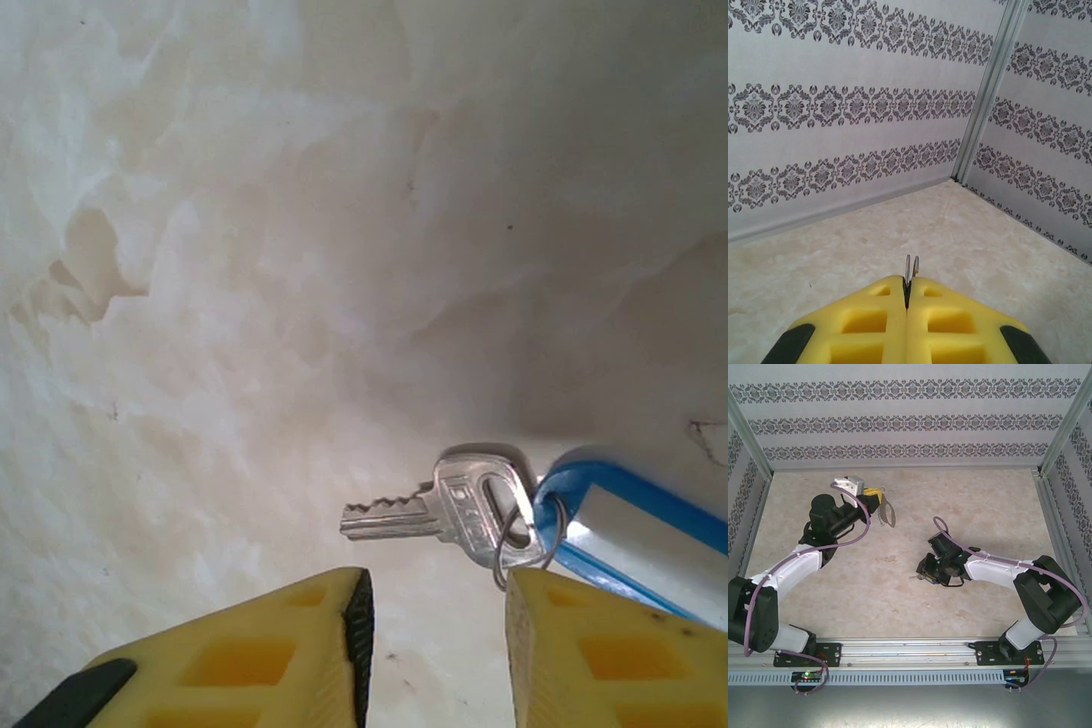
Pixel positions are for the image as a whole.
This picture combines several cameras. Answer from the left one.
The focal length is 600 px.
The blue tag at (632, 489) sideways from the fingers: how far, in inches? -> right by 1.2 inches
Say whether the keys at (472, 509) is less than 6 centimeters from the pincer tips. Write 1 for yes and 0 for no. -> 1
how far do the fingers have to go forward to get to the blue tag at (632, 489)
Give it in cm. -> 0.9 centimeters
